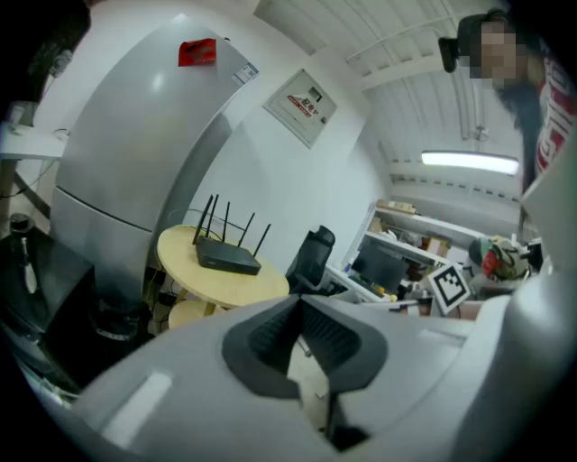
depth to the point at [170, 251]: 13.3 inches
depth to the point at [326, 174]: 41.4 inches
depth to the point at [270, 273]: 23.6 inches
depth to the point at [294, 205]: 38.8 inches
